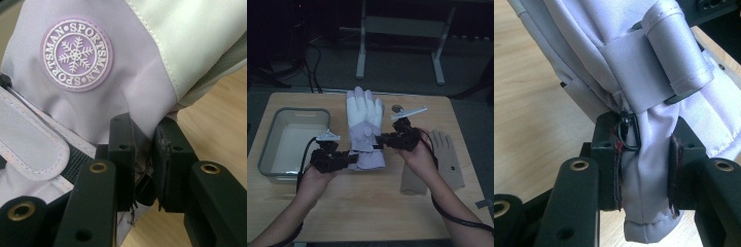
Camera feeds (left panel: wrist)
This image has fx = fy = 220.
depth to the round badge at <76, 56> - 0.09 meters
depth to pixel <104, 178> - 0.07 meters
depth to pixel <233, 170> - 0.24 meters
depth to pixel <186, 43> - 0.08 meters
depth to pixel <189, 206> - 0.08 meters
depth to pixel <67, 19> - 0.08 meters
